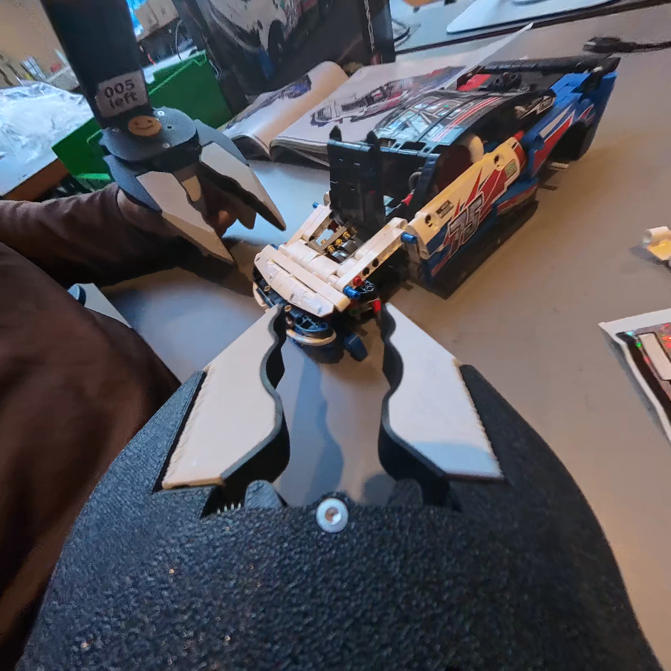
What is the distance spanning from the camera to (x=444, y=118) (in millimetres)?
179

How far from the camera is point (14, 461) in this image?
0.521 feet

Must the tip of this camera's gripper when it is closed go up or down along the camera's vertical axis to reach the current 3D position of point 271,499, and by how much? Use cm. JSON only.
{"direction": "down", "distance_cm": 4.7}

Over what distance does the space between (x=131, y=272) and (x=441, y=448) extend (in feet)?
1.393

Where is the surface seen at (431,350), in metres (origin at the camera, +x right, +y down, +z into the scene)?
(0.035, 0.006, 0.102)

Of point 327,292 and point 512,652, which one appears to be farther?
point 327,292

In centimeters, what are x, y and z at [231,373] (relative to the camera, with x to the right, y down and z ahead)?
(-3.4, 1.2, 9.1)

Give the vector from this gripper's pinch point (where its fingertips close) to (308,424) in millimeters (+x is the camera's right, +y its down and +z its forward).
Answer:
(-17, 71, 27)

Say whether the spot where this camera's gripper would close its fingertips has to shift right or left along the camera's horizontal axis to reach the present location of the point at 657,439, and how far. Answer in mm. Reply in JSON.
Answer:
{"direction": "right", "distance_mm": 139}

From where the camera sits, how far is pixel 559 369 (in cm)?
14.8

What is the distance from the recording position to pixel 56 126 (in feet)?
2.276

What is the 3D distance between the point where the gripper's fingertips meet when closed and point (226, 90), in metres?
0.670

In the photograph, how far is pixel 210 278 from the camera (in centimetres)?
30.6

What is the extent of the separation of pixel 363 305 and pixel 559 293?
11.8 cm

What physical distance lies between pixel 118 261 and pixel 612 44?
0.566 meters

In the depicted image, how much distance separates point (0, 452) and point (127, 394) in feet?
0.203

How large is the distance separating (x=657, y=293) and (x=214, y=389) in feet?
0.733

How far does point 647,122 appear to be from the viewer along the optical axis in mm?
215

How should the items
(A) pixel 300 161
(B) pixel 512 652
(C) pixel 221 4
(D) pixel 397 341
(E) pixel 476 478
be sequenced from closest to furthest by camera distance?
(B) pixel 512 652
(E) pixel 476 478
(D) pixel 397 341
(A) pixel 300 161
(C) pixel 221 4

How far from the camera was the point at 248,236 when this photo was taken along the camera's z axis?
1.070ft

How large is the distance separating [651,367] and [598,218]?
0.110 meters

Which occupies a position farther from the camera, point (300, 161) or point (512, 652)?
point (300, 161)

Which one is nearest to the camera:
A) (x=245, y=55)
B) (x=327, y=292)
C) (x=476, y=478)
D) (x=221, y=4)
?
(x=476, y=478)

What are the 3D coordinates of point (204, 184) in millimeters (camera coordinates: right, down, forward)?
(-124, -144, 267)

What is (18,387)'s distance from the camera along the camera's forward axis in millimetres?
173

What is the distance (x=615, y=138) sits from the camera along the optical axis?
0.218 meters

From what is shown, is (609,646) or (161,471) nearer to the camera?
(609,646)
